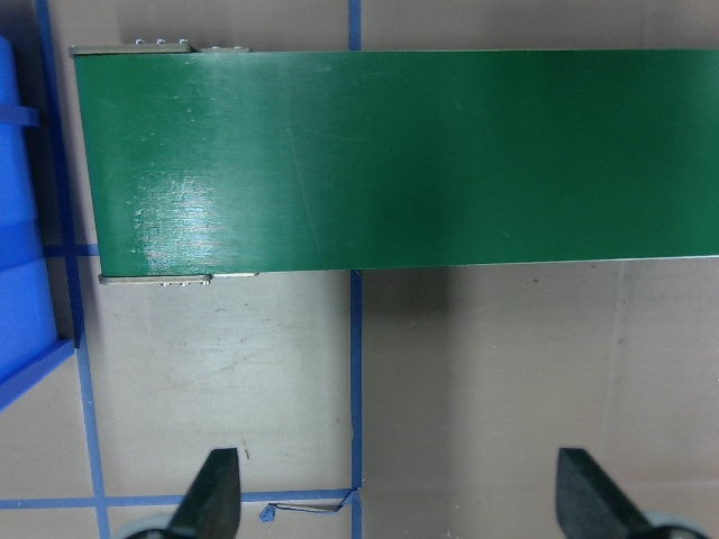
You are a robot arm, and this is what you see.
Which side of the fingers is the blue bin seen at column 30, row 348 on, and how far over?
(A) left 27.3 centimetres
(B) right 27.3 centimetres
-> A
What is the remaining forward travel for the fingers to reach the blue bin?
(A) 15.7 centimetres
(B) 24.1 centimetres
-> B
